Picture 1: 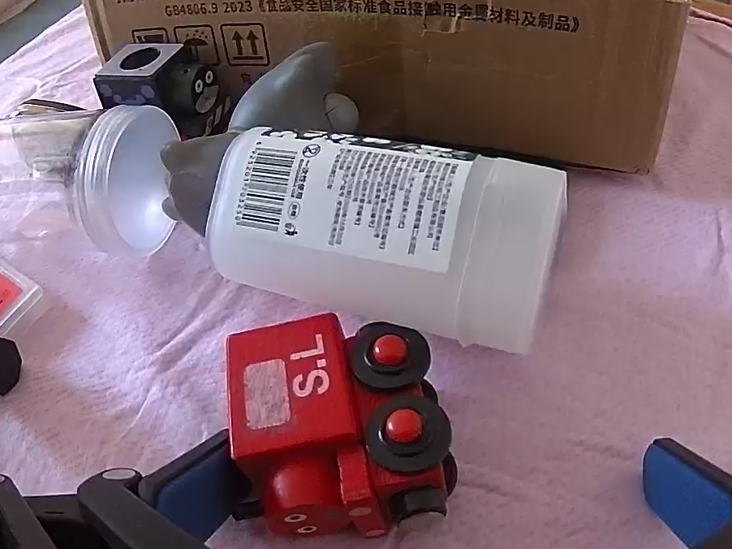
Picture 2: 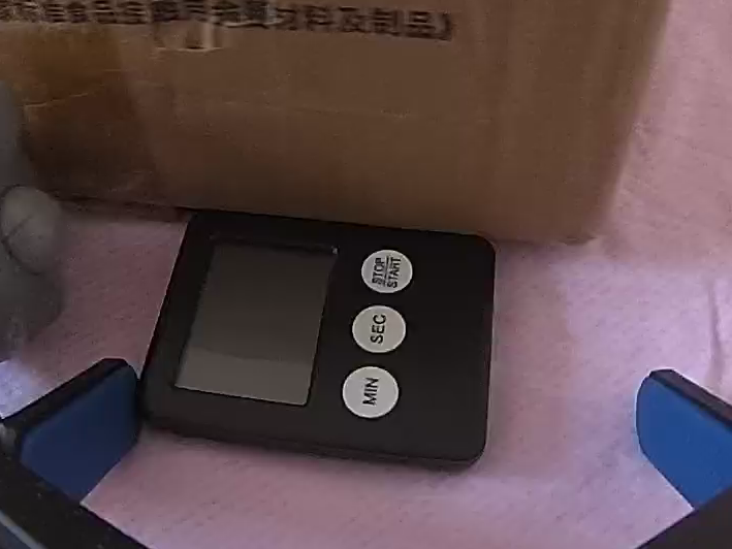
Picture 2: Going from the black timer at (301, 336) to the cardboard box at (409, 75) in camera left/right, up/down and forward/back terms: 2.1 cm right, 4.9 cm up and 1.9 cm back.
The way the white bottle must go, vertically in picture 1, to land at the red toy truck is down.
